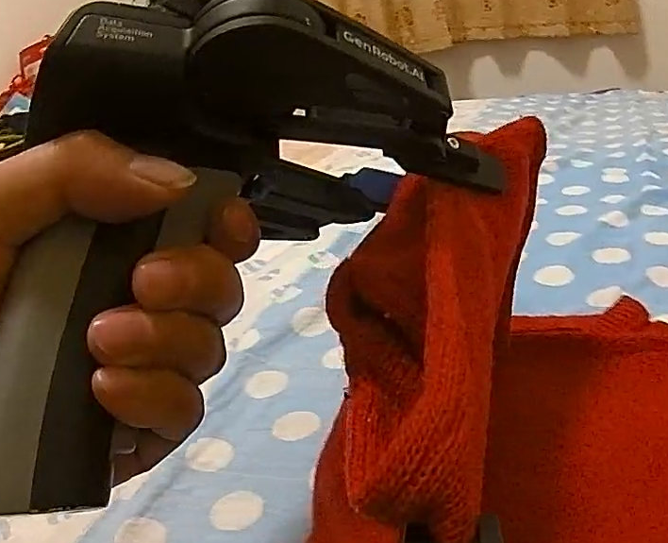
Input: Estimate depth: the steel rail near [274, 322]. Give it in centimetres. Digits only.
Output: steel rail not found
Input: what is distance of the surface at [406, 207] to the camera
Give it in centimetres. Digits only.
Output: 21.9
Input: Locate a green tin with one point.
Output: not in this picture
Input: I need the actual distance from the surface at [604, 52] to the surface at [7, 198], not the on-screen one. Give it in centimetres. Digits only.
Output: 214.9
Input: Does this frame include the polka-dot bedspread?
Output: yes
